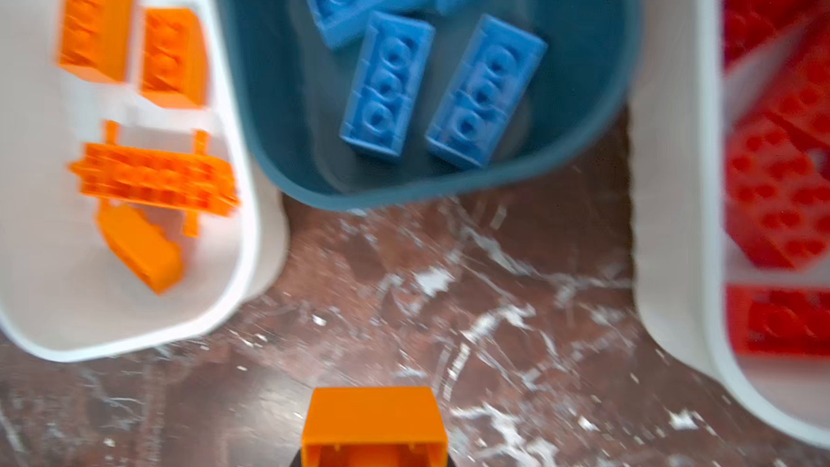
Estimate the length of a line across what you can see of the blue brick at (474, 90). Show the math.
Real span ≈ 3.5 cm
Endpoints: (452, 79), (514, 110)
Span in pixels = sqrt((514 - 452)^2 + (110 - 79)^2) = 69 px
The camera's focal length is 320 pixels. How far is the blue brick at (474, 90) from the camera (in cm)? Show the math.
Distance = focal length * real span / span in pixels = 320 * 3.5 / 69 = 16.2 cm
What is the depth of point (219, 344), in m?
0.226
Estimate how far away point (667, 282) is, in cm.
15.2
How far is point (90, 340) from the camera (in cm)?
18.3
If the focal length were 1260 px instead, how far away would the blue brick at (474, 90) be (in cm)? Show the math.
Distance = focal length * real span / span in pixels = 1260 * 3.5 / 69 = 63.9 cm
